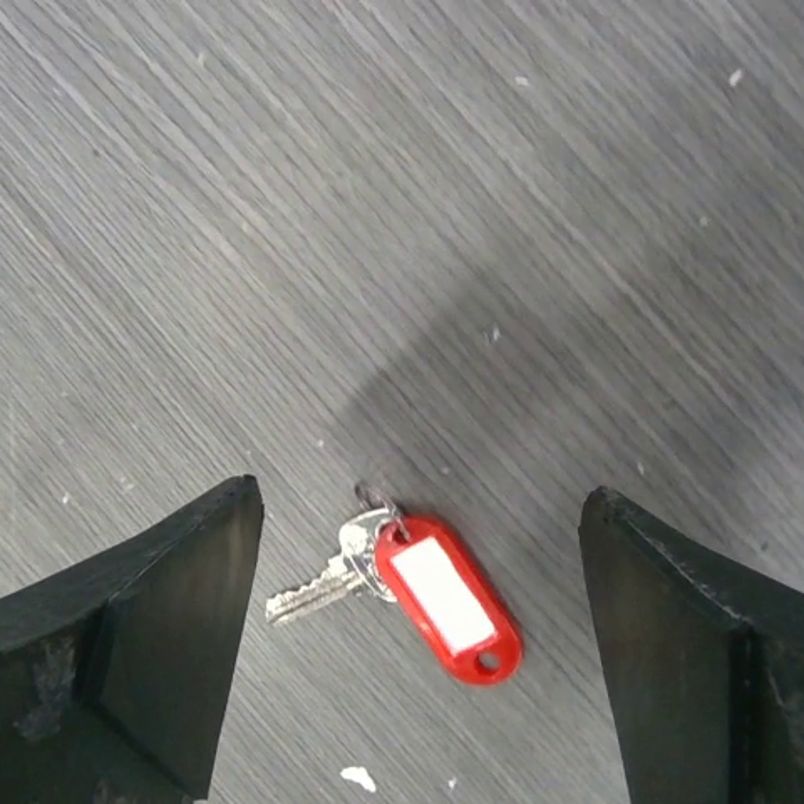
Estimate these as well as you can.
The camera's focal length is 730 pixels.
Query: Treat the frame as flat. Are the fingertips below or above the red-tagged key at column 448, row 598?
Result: Above.
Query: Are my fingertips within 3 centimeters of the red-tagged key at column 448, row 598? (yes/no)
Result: No.
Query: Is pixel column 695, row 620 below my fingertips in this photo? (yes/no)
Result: Yes.
